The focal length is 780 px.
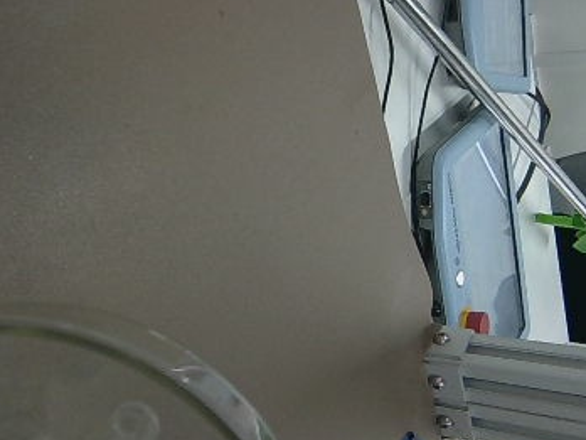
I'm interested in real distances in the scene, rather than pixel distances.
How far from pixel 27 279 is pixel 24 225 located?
0.052 ft

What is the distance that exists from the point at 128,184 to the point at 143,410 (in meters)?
0.073

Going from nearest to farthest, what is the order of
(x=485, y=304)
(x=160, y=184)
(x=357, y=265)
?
(x=160, y=184), (x=357, y=265), (x=485, y=304)

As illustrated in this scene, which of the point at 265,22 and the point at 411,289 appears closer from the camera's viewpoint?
the point at 265,22

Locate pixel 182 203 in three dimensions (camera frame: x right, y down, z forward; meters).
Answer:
(-0.040, -0.006, 0.284)

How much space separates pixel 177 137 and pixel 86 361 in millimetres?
92

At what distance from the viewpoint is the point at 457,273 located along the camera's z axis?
75.3cm

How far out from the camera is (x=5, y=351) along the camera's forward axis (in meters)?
0.203

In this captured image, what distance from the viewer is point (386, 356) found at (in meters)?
0.437

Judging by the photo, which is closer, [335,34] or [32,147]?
[32,147]

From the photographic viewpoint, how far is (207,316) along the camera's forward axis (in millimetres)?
300

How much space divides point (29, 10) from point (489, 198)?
693mm

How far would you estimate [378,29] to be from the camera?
2.156 ft

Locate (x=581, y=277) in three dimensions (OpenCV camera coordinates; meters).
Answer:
(0.522, 0.102, 1.455)

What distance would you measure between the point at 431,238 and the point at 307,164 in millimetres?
392

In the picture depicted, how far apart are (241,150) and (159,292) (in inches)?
2.80

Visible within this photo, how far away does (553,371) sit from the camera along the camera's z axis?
43.8 centimetres

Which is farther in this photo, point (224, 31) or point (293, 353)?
point (293, 353)

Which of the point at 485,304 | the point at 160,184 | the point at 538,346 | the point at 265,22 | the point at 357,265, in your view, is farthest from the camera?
the point at 485,304

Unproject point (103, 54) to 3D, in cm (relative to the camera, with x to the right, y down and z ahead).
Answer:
(-6.1, -5.3, 24.6)

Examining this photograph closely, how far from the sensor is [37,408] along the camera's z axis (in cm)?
20.6

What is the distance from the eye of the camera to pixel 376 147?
16.47 inches

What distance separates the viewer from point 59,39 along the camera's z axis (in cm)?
23.0
